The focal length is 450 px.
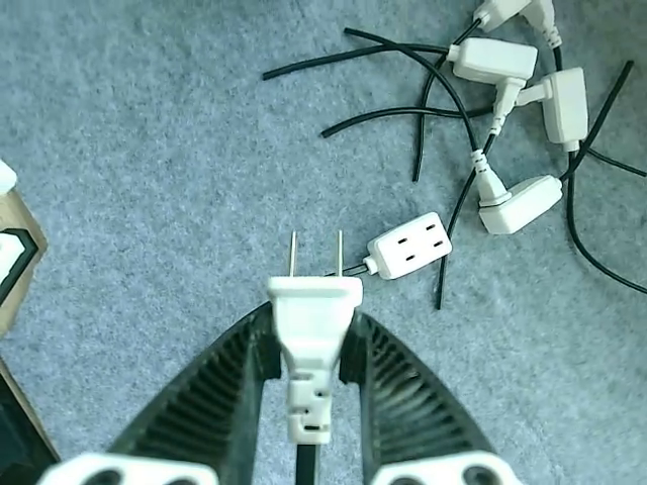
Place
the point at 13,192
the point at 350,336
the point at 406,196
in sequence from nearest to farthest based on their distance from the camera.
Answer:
the point at 350,336 < the point at 13,192 < the point at 406,196

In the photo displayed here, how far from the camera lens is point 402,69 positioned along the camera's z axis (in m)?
0.317

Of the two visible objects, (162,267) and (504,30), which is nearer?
(162,267)

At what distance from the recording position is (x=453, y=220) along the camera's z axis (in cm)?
31.5

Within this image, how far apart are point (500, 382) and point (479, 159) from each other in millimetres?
156

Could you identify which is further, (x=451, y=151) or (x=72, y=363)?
(x=451, y=151)

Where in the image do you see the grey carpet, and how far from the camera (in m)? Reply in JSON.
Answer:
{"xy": [152, 152], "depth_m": 0.276}

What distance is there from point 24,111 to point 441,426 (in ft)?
0.935

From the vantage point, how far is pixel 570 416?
0.332m

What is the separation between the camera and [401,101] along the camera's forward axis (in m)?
0.316

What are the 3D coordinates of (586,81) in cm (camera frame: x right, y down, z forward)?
(19.3, -12.5, 35.3)

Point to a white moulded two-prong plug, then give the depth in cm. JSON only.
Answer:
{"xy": [313, 295], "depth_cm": 12.1}

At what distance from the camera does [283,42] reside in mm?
299

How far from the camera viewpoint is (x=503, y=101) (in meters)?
0.307

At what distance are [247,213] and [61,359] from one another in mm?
133

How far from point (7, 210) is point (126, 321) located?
8.8 centimetres

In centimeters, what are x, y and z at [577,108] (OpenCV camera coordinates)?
(16.8, -9.4, 31.9)

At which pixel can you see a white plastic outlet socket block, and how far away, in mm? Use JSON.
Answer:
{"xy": [408, 247], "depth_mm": 287}

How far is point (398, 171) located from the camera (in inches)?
12.30

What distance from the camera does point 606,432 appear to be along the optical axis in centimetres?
33.9
